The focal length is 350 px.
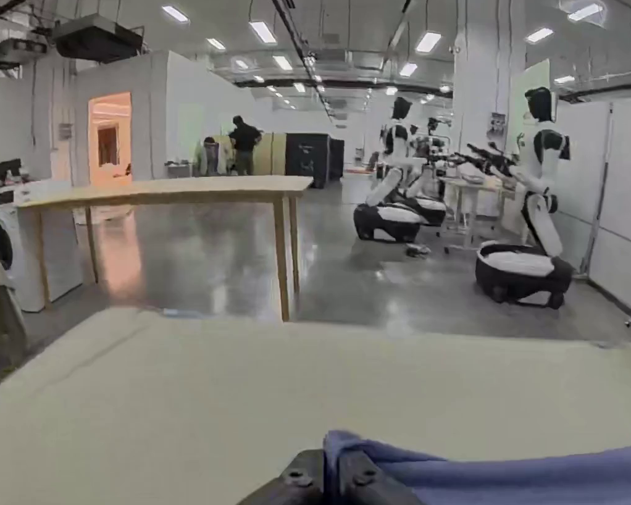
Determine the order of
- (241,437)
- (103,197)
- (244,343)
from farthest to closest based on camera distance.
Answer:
(103,197), (244,343), (241,437)

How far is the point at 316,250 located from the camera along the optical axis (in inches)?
136.46

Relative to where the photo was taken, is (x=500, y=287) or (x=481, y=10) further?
(x=481, y=10)

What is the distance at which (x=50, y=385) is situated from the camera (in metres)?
0.59

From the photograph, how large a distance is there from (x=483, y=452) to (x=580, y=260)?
10.834 ft

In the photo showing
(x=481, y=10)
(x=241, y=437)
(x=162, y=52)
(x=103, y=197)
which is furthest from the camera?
(x=162, y=52)

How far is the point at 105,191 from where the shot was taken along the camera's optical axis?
5.843 feet

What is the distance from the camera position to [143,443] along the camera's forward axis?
0.47 meters

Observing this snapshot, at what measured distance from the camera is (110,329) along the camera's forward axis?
843 millimetres

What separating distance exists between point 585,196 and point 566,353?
292.9 centimetres

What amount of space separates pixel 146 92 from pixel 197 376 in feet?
22.74

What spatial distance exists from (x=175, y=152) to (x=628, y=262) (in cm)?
711.8

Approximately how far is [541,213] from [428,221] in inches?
95.42

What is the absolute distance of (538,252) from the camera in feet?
7.32

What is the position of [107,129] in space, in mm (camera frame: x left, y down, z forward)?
(4295, -2674, 6299)

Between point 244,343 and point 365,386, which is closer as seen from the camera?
point 365,386

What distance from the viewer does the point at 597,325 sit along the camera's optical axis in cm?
190.4

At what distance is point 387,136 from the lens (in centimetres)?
344.7

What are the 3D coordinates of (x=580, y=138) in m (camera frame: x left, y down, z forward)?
(-2.664, -1.267, 2.819)

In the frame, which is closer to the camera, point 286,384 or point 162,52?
point 286,384

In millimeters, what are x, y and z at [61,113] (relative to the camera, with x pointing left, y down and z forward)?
(5137, -3016, 5663)

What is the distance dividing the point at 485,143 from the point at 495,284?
3744mm

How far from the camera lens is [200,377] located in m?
0.67
